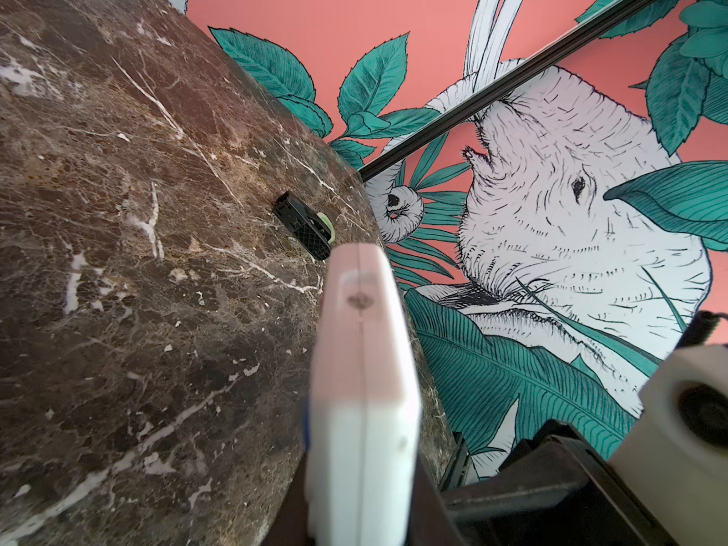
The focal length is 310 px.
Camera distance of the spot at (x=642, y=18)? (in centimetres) Maybe 70.5 cm.
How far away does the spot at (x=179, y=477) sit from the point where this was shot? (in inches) Looks like 8.0 in.
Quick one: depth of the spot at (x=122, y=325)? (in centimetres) The depth is 20.6 cm.
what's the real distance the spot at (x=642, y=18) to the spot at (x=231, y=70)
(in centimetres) My estimate is 92.3 cm.
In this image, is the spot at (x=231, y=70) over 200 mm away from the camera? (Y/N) Y.
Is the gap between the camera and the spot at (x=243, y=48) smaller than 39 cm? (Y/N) N.
